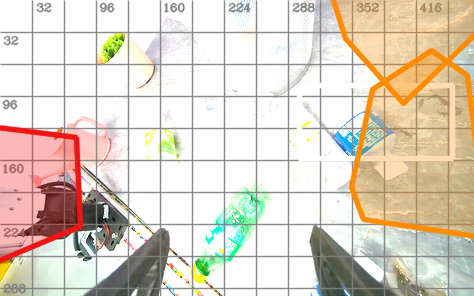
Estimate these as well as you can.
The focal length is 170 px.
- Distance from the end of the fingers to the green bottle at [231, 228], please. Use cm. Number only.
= 19
